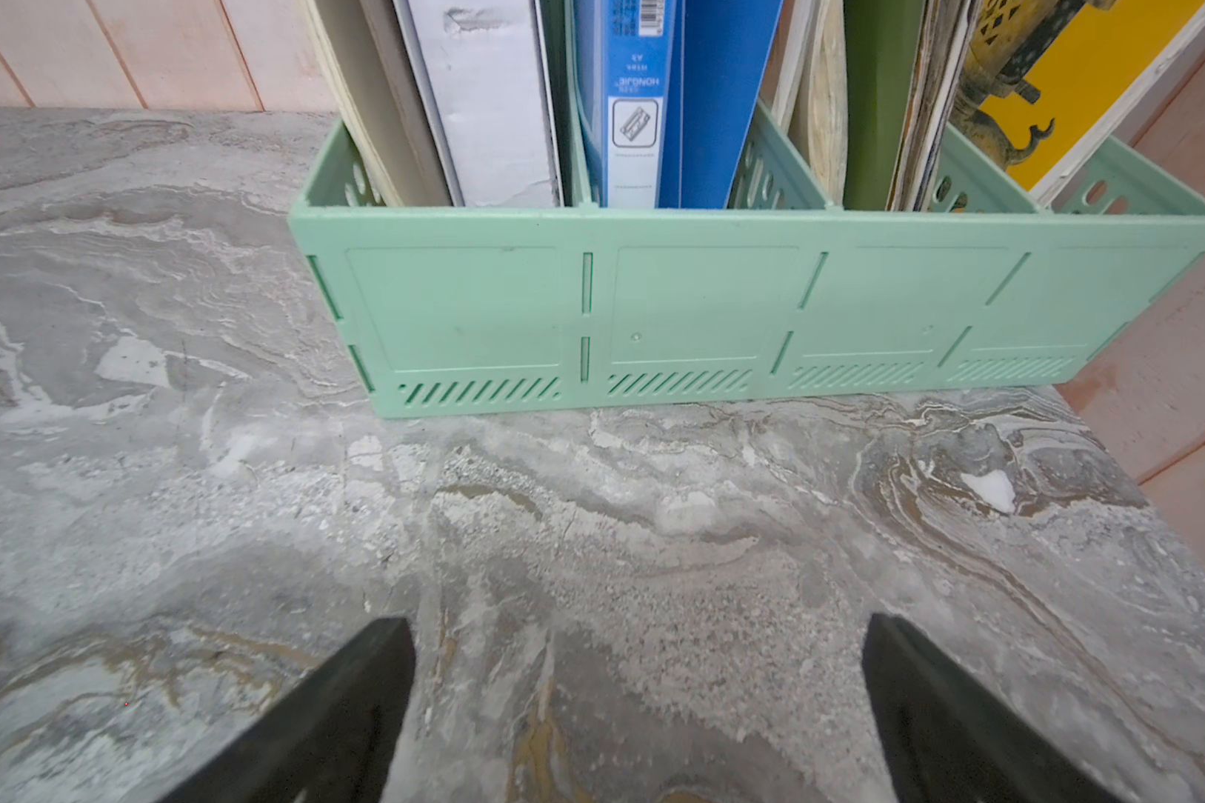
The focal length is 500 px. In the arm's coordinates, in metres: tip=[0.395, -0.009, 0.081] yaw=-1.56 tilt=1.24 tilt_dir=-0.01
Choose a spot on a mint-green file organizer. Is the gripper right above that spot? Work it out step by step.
Mint-green file organizer: at (727, 307)
Going straight down, the gripper lands at: (625, 726)
Gap right in the picture: about 0.030 m
Gap up in the picture: about 0.110 m
Picture right, in the arm's axes = (cos(yaw), sin(yaw)) = (cos(-1.56), sin(-1.56)) = (0.011, -1.000)
Picture up, in the arm's axes = (-sin(yaw), cos(yaw)) = (1.000, 0.011)
Move = gap right * picture right + gap up * picture up = 0.030 * (0.011, -1.000) + 0.110 * (1.000, 0.011) = (0.110, -0.029) m
New position = tip + move = (0.395, -0.009) + (0.110, -0.029) = (0.505, -0.038) m
Length of the move = sqrt(0.110^2 + (-0.029)^2) = 0.114 m
Lined up (within 0.02 m)? 0.114 >= 0.02, so no
